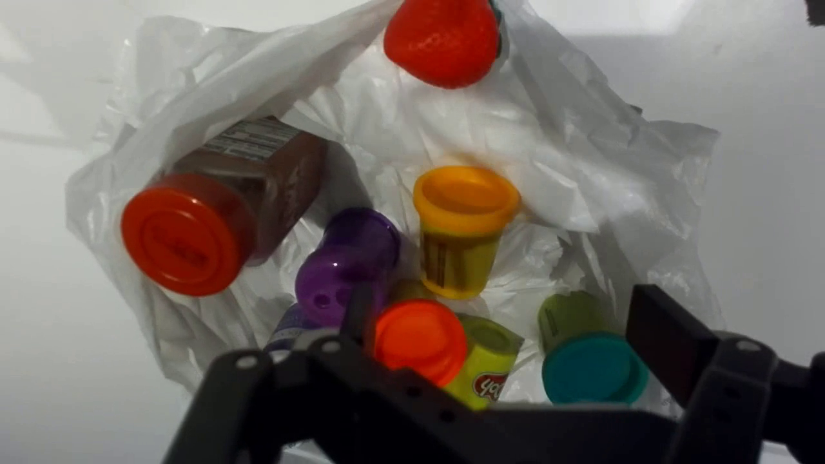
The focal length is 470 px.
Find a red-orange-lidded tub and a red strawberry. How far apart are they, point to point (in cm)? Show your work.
Red-orange-lidded tub: pixel (420, 341), depth: about 23.3 cm
Red strawberry: pixel (445, 45), depth: about 17.7 cm
Gap in the image plane: about 12.4 cm
Depth gap = 23.3 - 17.7 = 5.6 cm
Straight-line distance = sqrt(gap in the image plane^2 + depth gap^2) = sqrt(12.4^2 + 5.6^2) = 13.6 cm
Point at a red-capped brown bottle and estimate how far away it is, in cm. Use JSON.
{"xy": [225, 206], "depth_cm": 16.5}
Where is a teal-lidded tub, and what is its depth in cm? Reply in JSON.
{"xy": [593, 361], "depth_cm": 23.6}
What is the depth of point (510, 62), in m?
0.20
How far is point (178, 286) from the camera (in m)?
0.17
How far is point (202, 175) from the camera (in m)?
0.17
